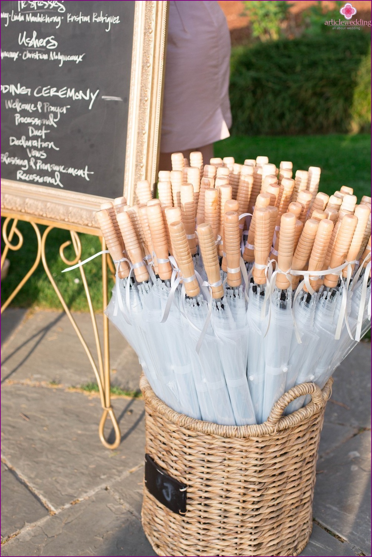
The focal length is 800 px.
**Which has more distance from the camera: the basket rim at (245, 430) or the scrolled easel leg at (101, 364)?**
the scrolled easel leg

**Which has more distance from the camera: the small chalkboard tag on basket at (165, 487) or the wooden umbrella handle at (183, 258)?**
the small chalkboard tag on basket

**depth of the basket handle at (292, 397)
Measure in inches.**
61.1in

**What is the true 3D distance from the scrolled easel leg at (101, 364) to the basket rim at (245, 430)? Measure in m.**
0.738m

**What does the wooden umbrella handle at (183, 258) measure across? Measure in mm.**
29mm

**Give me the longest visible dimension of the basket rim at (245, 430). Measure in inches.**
12.8in

